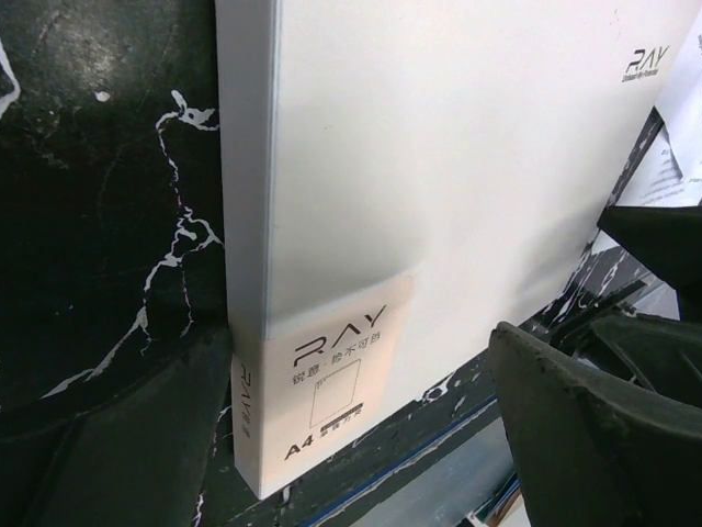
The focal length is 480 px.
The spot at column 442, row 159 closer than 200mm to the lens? Yep
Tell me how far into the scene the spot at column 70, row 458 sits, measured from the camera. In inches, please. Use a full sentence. Seen from the camera, the spot at column 70, row 458 lies at a depth of 2.8in.
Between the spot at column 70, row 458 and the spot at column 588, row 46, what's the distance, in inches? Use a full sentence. A string stretched from the spot at column 70, row 458 to the spot at column 588, row 46 would measure 7.4in.
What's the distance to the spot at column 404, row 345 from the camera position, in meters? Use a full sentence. From where the picture was taken, the spot at column 404, row 345 is about 0.195m away.
